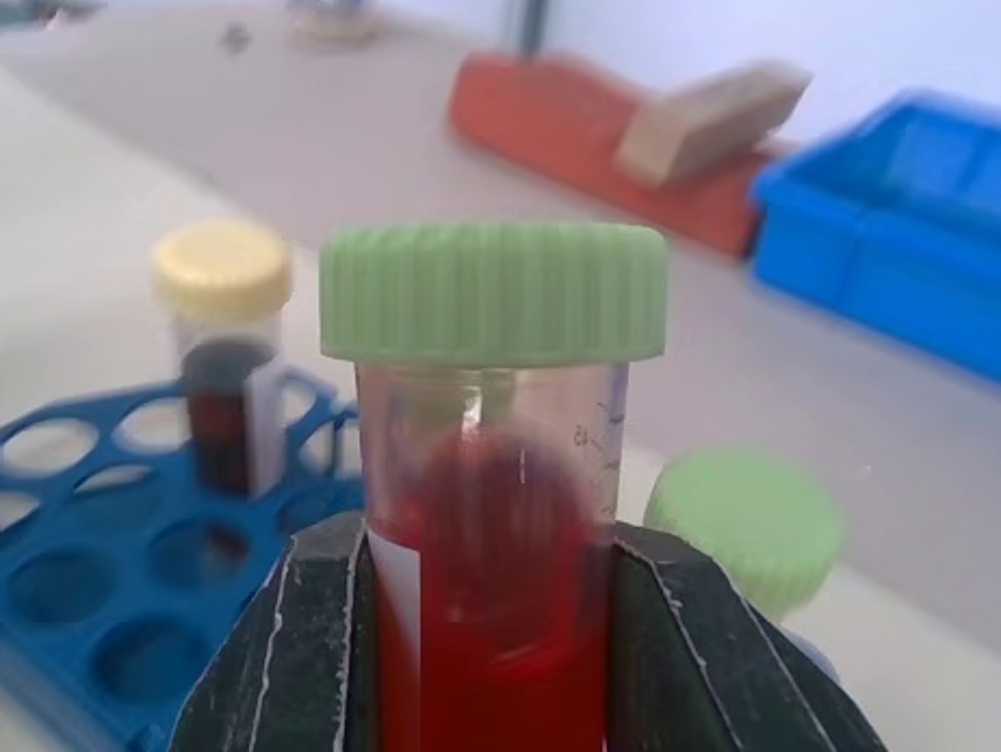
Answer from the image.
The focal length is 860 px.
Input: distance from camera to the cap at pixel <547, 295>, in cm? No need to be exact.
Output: 7 cm
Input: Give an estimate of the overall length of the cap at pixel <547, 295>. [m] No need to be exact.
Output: 0.03 m
